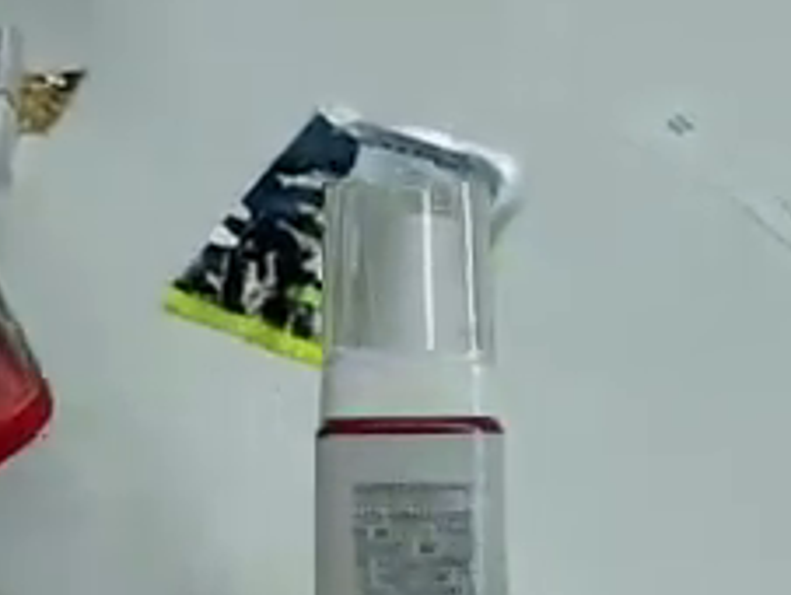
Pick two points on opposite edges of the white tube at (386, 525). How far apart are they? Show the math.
Real size ≈ 2.7 cm
Endpoints: (316, 525), (505, 525)
Size in the image = 505 - 316 = 189 px
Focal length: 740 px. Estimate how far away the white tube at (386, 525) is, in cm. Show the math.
Distance = focal length × real size / size in the image = 740 × 2.7 / 189 = 10.6 cm
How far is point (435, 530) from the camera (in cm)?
10.3
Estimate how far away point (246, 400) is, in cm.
27.0
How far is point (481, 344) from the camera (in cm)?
11.3
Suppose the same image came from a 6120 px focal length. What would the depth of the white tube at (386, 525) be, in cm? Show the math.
Distance = focal length × real size / size in the image = 6120 × 2.7 / 189 = 87.4 cm
